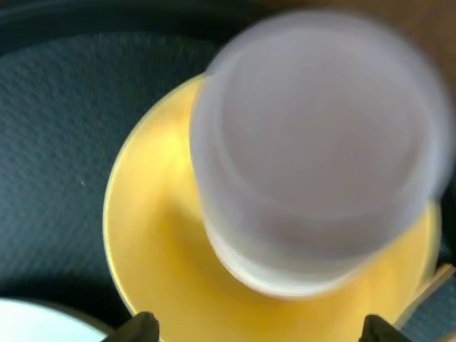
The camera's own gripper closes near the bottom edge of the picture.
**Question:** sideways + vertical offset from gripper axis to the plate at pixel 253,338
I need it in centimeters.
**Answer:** The sideways and vertical offset from the gripper's axis to the plate at pixel 253,338 is 0.2 cm to the left and 5.4 cm down.

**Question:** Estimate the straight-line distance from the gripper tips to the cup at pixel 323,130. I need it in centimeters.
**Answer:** The straight-line distance between the gripper tips and the cup at pixel 323,130 is 7.0 cm.

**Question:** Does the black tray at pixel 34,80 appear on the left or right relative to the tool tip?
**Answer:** The lateral correction needed for the black tray at pixel 34,80 is to the left.

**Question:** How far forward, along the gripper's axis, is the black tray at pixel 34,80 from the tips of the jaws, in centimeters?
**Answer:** In the gripper's forward direction, the gap from the tips to the black tray at pixel 34,80 measures 10.4 cm.

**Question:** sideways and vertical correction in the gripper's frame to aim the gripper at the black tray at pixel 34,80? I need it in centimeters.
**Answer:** Aligning the claw with the black tray at pixel 34,80 in the tool frame takes 10.5 cm to the left and 5.1 cm up.

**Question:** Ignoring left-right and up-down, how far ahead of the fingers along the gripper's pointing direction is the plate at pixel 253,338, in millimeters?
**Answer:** The plate at pixel 253,338 lies ahead of the gripper tips, along the gripper axis, by 51 mm.

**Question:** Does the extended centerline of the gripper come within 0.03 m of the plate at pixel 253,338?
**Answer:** no

